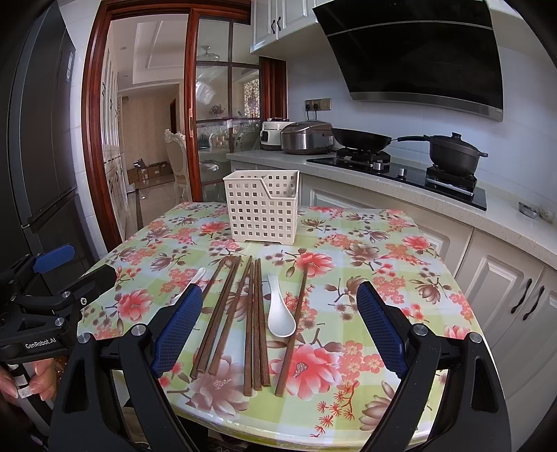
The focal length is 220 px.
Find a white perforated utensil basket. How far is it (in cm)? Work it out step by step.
Location: (261, 200)
Edges: (227, 204), (297, 207)
Size in the image = √((297 - 227)² + (207 - 204)²) = 70 px
Actual size ≈ 14.6 cm
Distance = focal length × actual size / size in the image = 220 × 14.6 / 70 = 45.9 cm
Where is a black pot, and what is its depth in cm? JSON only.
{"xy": [451, 154], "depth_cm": 55.5}
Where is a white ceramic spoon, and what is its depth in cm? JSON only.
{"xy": [281, 322], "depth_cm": 26.3}
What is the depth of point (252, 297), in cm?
32.1
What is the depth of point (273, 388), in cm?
18.9
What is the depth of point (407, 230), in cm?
51.7
